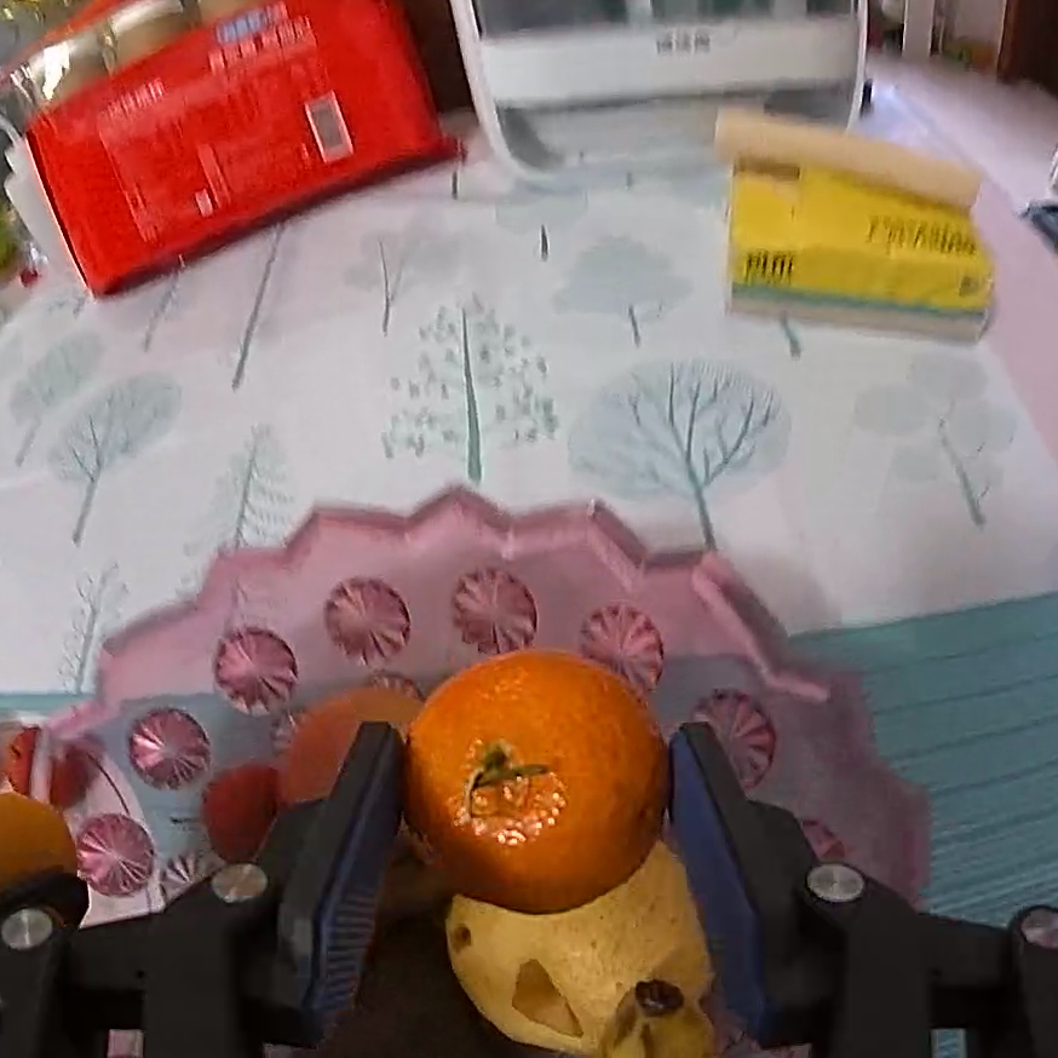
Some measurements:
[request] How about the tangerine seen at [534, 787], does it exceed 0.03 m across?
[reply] Yes.
